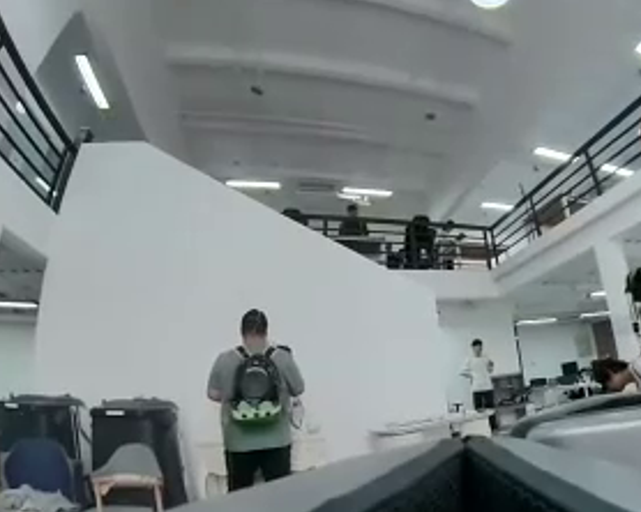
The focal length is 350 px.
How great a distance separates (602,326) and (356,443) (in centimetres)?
477.8

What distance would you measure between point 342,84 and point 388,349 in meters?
3.88

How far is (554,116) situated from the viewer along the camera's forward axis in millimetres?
4202

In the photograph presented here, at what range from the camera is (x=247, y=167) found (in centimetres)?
671.5

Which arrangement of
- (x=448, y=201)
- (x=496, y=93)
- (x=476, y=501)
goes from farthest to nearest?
1. (x=448, y=201)
2. (x=496, y=93)
3. (x=476, y=501)

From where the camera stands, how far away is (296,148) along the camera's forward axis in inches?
243.84

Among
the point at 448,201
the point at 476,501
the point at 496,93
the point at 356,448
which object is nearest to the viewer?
the point at 476,501

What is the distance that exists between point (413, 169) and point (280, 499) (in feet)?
21.53

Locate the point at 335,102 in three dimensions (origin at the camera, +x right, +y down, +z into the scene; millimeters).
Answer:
(125, -2343, 5328)

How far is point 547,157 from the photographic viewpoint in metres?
4.77

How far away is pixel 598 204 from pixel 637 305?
1189mm

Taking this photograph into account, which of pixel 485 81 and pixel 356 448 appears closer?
pixel 356 448

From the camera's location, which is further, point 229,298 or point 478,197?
point 478,197

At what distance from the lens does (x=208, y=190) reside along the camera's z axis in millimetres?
3382

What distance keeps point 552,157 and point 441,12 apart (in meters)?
2.91

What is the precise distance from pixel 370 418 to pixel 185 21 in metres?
5.21

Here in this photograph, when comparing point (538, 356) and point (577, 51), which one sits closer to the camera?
point (577, 51)

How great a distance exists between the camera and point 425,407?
3.00 m

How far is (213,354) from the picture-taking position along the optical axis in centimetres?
275.4

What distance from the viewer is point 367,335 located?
123.78 inches

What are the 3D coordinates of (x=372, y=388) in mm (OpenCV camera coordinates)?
(400, 1156, 2937)

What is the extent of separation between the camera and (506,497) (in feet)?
0.23

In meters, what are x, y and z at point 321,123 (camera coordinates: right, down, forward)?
(-0.060, -2.121, 5.680)
